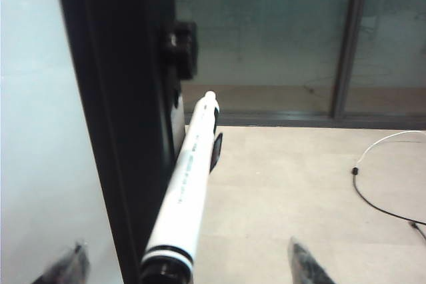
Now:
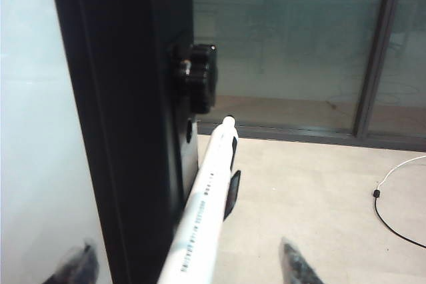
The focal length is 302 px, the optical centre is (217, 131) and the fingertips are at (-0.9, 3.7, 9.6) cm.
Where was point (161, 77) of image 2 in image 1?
[151, 48]
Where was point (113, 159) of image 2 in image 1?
[113, 122]
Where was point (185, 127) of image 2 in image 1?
[172, 95]
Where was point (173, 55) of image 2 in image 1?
[160, 29]
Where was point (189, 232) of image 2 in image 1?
[181, 178]
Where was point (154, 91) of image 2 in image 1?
[146, 60]
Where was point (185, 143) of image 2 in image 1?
[174, 108]
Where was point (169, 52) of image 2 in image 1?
[157, 26]
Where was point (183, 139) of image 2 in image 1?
[172, 105]
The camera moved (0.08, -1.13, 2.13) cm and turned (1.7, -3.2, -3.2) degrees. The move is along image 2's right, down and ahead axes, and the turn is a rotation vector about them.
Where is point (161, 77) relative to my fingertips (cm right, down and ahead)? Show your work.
In image 1: (151, 48)
Lens distortion: small
Corrected for the turn = (151, 48) rotated by (-1.7, 3.2, 3.2) degrees = (173, 55)
Disparity in y = 55 - 77 = -22 px
Pixels from centre = 55 - 131 = -76 px
Depth = (focal length * move down - pixels from centre * move ahead) / disparity = (302 * (-1.13) - (-76) * 2.13) / (-22) = (-341.26 - (-161.88)) / (-22) = -179.38 / (-22) = 8.2 cm
Right of the camera = (x - centre x) * depth / focal length = (161 - 217) * 8.2 / 302 = -1.5 cm
Down from the camera = (y - centre y) * depth / focal length = (77 - 131) * 8.2 / 302 = -1.5 cm
From the fingertips = (right, down, depth) - fingertips = (-1.5, -1.5, 8.2) - (-0.9, 3.7, 9.6) = (-0.6, -5.2, -1.4) cm
Between the fingers? no
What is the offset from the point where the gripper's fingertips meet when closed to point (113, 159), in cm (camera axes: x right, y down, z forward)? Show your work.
In image 1: (113, 122)
Lens distortion: small
Corrected for the turn = (113, 122) rotated by (-1.7, 3.2, 3.2) degrees = (132, 126)
Disparity in y = 126 - 159 = -33 px
Pixels from centre = 126 - 131 = -5 px
Depth = (focal length * move down - pixels from centre * move ahead) / disparity = (302 * (-1.13) - (-5) * 2.13) / (-33) = (-341.26 - (-10.65)) / (-33) = -330.61 / (-33) = 10.0 cm
Right of the camera = (x - centre x) * depth / focal length = (113 - 217) * 10.0 / 302 = -3.4 cm
Down from the camera = (y - centre y) * depth / focal length = (159 - 131) * 10.0 / 302 = 0.9 cm
From the fingertips = (right, down, depth) - fingertips = (-3.4, 0.9, 10.0) - (-0.9, 3.7, 9.6) = (-2.5, -2.8, 0.4) cm
Between the fingers? no
